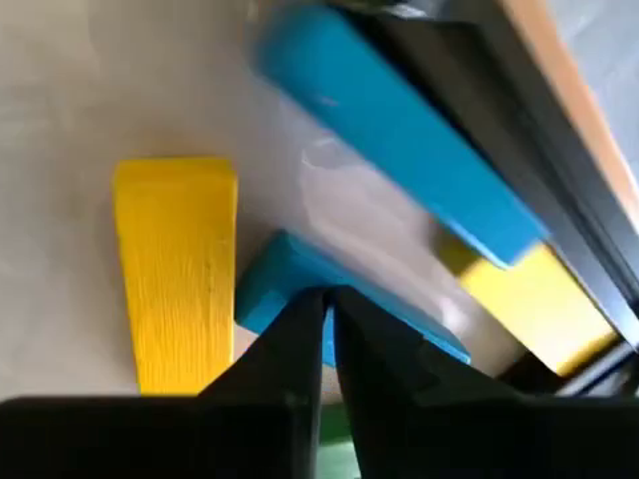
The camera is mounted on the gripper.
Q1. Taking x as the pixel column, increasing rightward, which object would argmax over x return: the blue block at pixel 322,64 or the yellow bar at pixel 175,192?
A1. the blue block

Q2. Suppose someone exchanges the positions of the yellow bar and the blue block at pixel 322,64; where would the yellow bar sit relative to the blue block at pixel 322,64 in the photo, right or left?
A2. right

